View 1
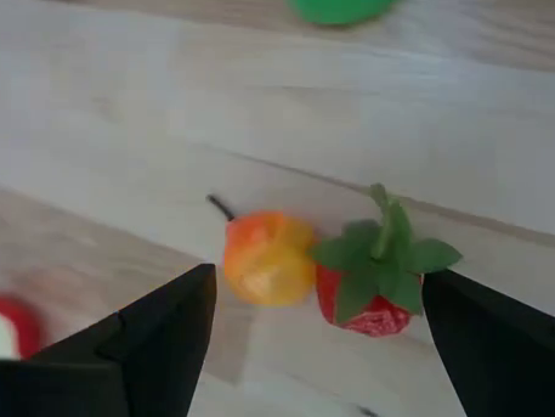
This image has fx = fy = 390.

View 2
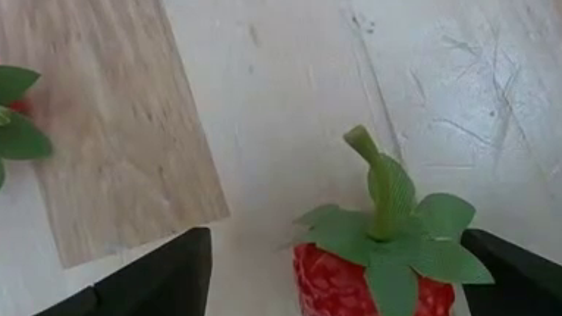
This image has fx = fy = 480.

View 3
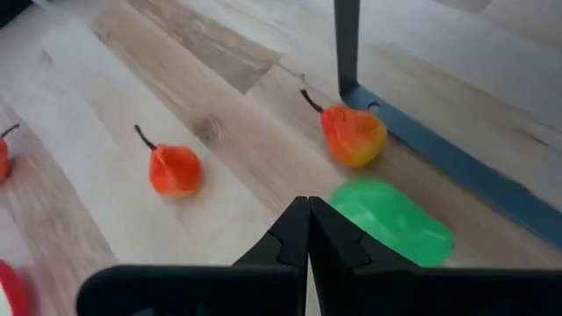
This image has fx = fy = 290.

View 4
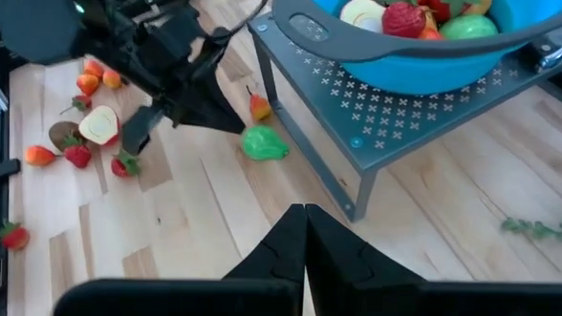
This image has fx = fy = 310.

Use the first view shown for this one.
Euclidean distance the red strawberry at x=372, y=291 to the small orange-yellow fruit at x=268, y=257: 0.033 metres
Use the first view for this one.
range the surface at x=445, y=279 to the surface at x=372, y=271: 0.027 metres
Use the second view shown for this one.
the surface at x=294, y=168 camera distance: 0.114 metres
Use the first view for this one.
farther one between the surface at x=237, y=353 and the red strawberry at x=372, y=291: the surface at x=237, y=353
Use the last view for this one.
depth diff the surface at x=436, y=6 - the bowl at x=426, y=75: 0.038 metres
